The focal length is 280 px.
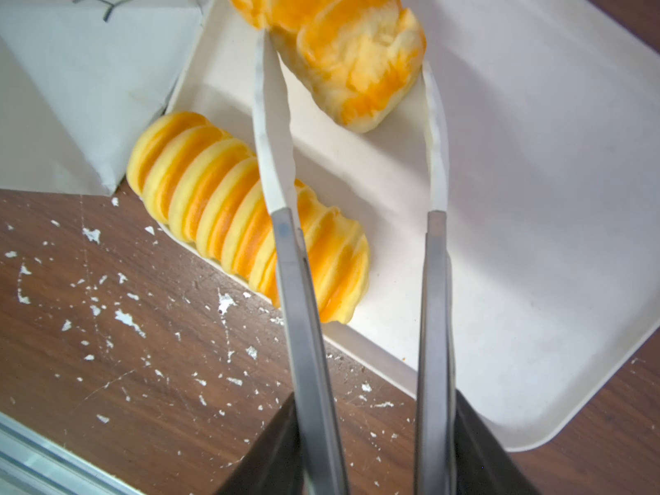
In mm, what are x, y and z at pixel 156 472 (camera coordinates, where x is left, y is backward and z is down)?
(133, -232, 164)

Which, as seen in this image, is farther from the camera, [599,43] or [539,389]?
[539,389]

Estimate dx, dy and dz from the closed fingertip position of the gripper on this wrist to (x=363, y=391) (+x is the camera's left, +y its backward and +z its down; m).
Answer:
(-0.011, -0.114, 0.050)

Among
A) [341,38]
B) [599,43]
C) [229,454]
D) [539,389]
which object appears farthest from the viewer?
[229,454]

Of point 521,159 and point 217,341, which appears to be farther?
point 217,341

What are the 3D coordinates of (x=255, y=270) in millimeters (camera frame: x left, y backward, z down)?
(40, -160, 12)

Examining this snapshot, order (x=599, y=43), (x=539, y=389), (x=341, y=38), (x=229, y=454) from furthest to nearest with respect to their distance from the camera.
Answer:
(x=229, y=454)
(x=539, y=389)
(x=599, y=43)
(x=341, y=38)

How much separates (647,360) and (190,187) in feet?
1.04

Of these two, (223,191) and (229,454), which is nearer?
(223,191)

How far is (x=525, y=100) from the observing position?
0.535 feet

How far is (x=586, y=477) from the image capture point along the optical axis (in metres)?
0.18

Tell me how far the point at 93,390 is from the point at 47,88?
19.8cm

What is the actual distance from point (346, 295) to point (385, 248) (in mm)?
46

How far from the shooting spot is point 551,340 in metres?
0.18

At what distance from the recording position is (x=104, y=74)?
19.6 cm

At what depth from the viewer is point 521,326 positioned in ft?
0.58

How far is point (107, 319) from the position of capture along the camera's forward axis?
0.745ft

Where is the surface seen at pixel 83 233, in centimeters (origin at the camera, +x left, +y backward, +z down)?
(17.7, -22.3, -1.0)

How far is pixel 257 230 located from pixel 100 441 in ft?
0.71

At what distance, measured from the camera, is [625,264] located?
16.3 cm

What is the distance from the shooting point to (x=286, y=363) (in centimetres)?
21.6

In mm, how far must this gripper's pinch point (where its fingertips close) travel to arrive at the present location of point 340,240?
87

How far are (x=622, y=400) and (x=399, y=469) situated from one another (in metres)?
0.17

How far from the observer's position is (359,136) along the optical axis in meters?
0.18

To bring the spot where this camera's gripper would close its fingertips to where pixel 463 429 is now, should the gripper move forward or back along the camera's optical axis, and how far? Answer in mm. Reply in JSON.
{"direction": "back", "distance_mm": 19}

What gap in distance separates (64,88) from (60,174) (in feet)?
0.17

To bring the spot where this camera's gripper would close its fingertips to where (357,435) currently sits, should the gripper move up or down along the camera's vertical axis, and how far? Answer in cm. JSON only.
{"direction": "down", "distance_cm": 8.3}
